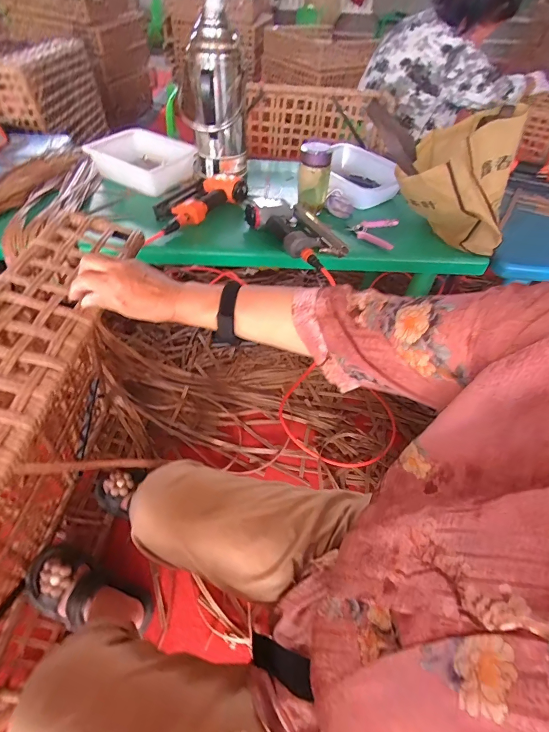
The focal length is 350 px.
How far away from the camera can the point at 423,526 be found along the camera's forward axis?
0.241 metres

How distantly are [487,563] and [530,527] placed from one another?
31 mm

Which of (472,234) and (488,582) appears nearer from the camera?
(488,582)

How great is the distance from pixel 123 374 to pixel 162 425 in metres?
0.205

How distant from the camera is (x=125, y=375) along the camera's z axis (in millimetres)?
1056

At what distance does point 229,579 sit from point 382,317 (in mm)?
358

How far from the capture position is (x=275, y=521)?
1.433ft

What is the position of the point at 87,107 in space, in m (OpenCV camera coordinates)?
(-0.862, -1.191, 1.619)

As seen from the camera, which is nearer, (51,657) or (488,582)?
(488,582)

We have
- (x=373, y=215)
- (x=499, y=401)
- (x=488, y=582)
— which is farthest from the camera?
(x=373, y=215)

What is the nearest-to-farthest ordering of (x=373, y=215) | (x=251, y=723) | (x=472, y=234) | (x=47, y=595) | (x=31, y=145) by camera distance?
(x=251, y=723) < (x=47, y=595) < (x=472, y=234) < (x=373, y=215) < (x=31, y=145)

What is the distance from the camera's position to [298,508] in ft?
1.481

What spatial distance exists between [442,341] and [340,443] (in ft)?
2.597

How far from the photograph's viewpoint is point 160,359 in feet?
3.783

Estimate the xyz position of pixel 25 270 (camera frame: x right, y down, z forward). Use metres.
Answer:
(-0.332, -0.127, 0.469)

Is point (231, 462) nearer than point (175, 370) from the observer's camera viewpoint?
Yes

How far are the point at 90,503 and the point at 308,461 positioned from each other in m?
0.563

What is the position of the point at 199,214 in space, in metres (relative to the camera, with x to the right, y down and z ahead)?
(-0.179, -0.362, 0.842)

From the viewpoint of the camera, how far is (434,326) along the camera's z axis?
0.943 feet

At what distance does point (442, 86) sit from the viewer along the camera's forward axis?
159.6 centimetres

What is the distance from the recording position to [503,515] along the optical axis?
190 mm

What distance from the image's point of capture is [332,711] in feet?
0.819

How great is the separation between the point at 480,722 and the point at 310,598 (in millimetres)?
251
